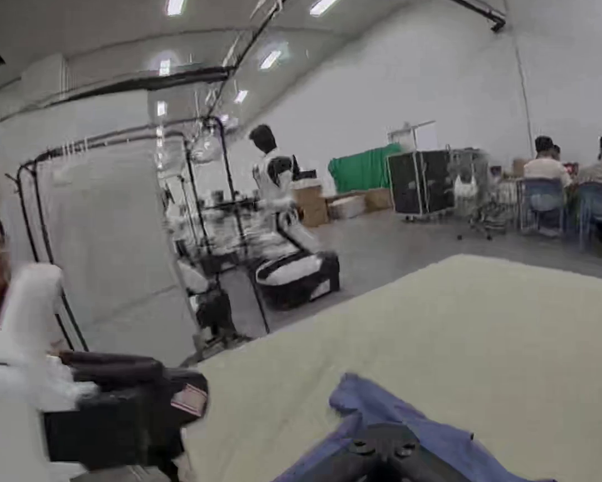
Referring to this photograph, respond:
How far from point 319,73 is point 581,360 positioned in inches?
426.96

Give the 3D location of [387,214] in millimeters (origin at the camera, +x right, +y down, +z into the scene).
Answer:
(2013, -656, 7320)

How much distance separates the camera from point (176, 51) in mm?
5946

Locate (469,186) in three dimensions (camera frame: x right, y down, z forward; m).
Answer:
(2.002, -0.738, 3.466)

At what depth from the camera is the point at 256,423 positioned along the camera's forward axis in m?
0.65

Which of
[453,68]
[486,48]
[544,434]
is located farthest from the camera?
[453,68]

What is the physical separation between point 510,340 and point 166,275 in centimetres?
183.3

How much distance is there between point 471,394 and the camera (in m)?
0.54

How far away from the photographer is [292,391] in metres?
0.73

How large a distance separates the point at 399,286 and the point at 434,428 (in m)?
0.82

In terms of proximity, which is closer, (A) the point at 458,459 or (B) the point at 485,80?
(A) the point at 458,459

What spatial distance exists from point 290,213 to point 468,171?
2311mm

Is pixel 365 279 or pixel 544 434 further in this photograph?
pixel 365 279

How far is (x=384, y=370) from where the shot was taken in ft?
2.37

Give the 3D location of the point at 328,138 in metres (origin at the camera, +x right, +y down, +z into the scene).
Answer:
(0.791, -3.428, 10.388)

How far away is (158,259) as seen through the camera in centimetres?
184.3

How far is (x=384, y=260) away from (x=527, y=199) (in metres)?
1.83

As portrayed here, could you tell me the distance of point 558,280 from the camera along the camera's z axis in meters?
0.94

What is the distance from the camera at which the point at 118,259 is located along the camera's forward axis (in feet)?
5.50

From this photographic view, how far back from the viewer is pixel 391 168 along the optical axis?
18.330 ft

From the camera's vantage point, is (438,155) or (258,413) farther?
(438,155)

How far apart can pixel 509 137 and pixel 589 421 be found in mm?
6471

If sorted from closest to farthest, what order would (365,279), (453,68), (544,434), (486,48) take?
(544,434)
(365,279)
(486,48)
(453,68)
